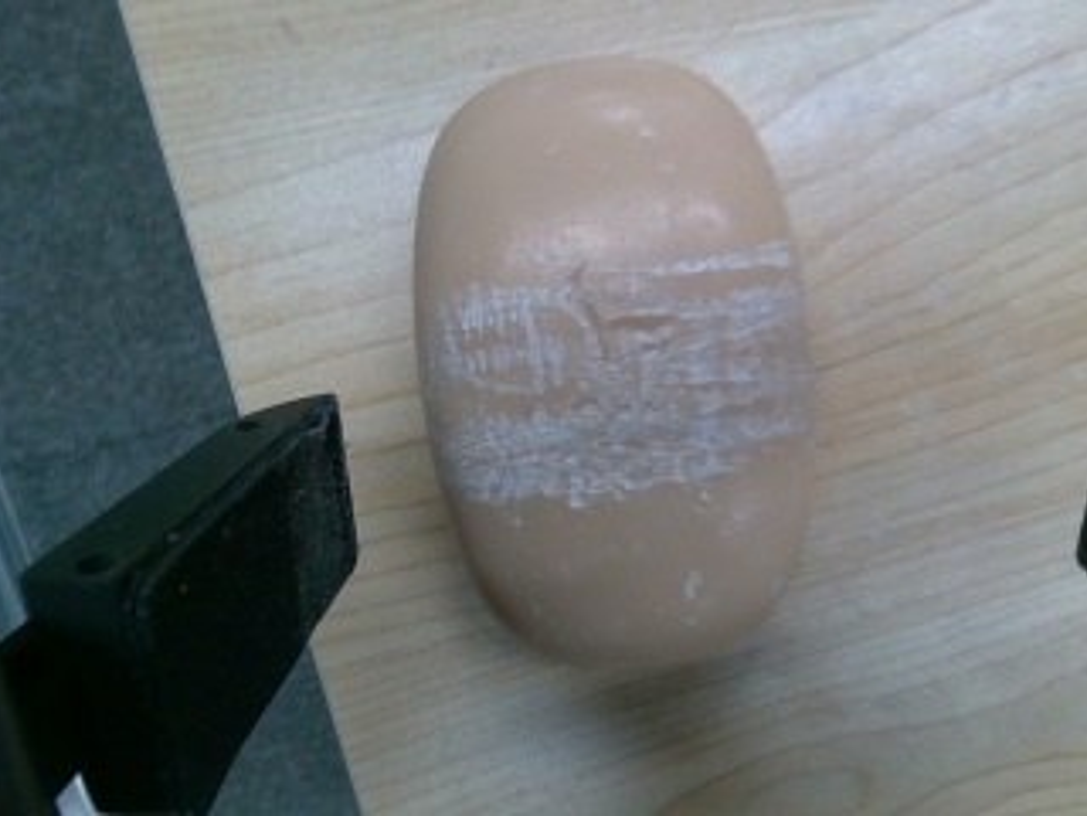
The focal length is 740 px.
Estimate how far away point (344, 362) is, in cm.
12.6
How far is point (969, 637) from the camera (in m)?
0.134
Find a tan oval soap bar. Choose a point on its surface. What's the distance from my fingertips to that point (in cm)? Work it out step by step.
Where the fingertips would meet: pixel (704, 421), depth: about 11.2 cm
Tan oval soap bar: pixel (616, 365), depth: about 10.0 cm
Ahead = object depth - fingertip depth = 10.0 - 11.2 = -1.2 cm
Right of the fingertips: about -1.3 cm
Down from the fingertips: about -0.8 cm
Distance = sqrt(ahead^2 + right^2 + down^2) = sqrt((-1.2)^2 + (-1.3)^2 + (-0.8)^2) = 1.9 cm
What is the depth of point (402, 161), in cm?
12.3
